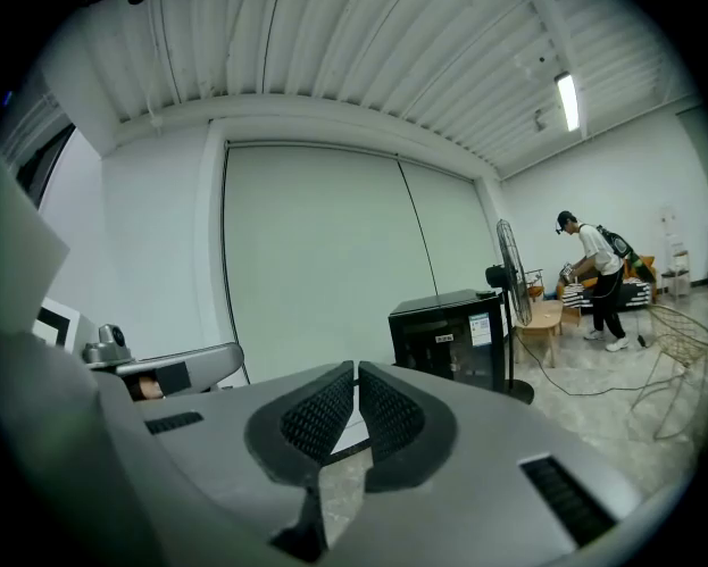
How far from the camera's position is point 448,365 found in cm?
53.5

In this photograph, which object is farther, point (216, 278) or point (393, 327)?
point (216, 278)

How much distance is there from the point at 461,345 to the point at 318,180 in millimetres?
1511

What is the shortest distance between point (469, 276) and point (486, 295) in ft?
5.790

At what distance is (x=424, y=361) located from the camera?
0.576 meters

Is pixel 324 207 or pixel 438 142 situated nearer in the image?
pixel 324 207

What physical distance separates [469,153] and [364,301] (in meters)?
2.916

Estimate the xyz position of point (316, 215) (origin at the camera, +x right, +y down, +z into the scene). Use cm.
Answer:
(-29.3, -53.1, 126.9)

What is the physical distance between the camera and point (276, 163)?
1.191 m

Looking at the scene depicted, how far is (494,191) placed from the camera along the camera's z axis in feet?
7.630

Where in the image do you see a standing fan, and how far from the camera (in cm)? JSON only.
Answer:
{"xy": [511, 263], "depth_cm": 94.3}

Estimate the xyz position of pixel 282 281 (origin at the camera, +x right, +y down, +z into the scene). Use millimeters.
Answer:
(-488, -15, 1123)

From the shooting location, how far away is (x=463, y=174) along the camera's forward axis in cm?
220.4

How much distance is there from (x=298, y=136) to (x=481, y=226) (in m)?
2.750

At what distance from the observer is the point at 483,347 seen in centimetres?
47.4

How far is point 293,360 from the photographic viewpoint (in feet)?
3.546

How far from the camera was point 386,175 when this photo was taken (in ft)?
5.277

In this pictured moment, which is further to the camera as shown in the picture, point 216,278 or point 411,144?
point 411,144
